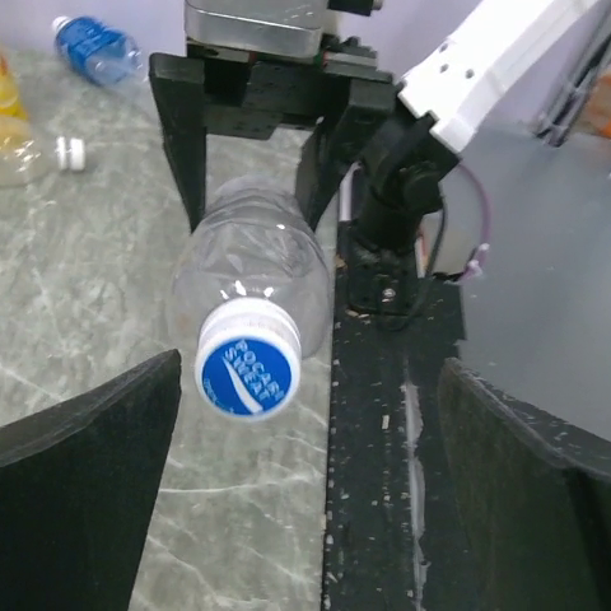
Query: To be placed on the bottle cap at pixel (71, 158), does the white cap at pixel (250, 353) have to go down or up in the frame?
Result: up
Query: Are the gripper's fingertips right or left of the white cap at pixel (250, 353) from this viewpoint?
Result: right
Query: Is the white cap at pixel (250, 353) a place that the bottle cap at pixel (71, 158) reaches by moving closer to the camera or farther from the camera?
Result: closer
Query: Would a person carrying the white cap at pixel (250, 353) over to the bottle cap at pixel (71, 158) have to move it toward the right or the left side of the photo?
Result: left
